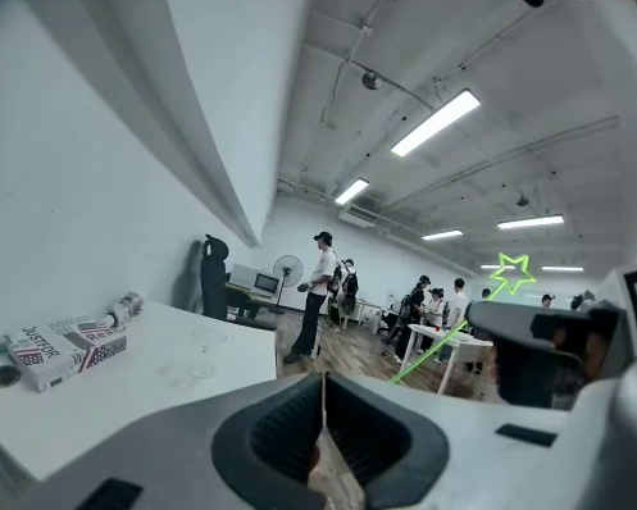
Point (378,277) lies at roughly 212.4 inches from the camera.
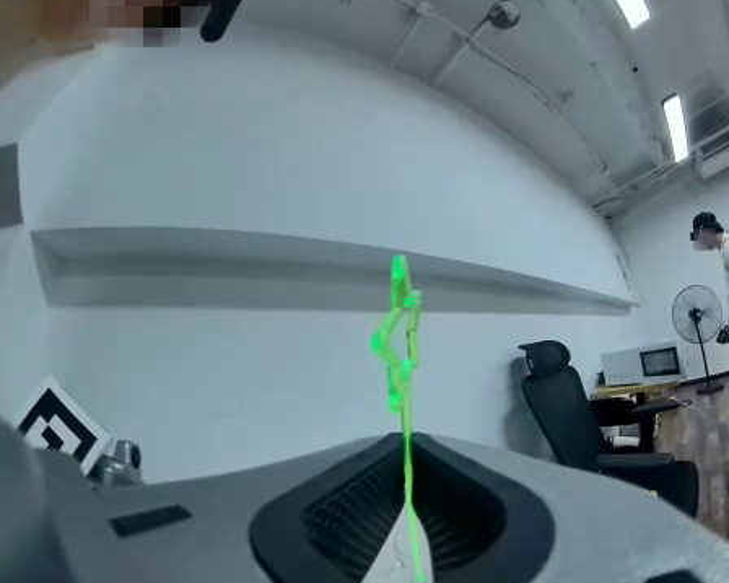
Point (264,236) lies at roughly 25.2 inches from the camera.
